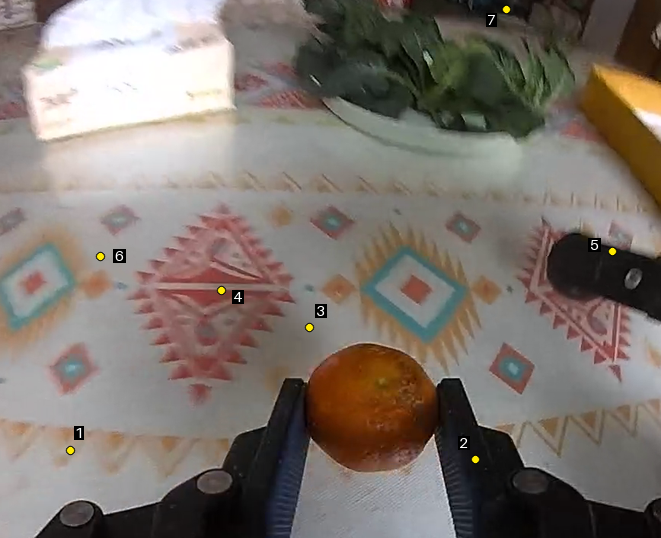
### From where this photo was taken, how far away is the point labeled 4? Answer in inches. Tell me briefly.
Estimated at 8.1 inches.

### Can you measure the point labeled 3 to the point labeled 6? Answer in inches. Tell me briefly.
approx 4.3 inches

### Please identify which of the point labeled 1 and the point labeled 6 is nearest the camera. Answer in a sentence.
Pretty sure it's the point labeled 1.

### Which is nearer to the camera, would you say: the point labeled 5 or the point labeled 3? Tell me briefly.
The point labeled 5, by the look of it.

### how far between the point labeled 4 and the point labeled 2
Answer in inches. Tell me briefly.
Estimated: 5.8 inches.

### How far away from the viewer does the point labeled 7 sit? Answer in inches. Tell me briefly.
About 122.4 inches from the camera.

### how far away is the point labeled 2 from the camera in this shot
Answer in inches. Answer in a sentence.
That's 3.1 inches.

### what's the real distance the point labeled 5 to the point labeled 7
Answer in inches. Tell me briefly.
150.9 inches

